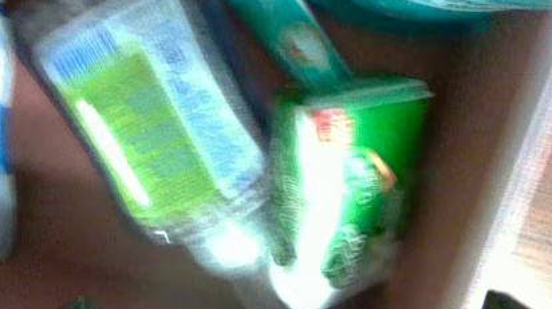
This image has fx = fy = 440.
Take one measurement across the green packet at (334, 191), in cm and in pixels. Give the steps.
True size ≈ 5.4 cm
Endpoints: (274, 179), (403, 206)
Size in the image = √((403 - 274)² + (206 - 179)²) = 132 px
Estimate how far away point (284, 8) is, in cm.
18.5
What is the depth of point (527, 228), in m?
0.222
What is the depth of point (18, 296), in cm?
18.9
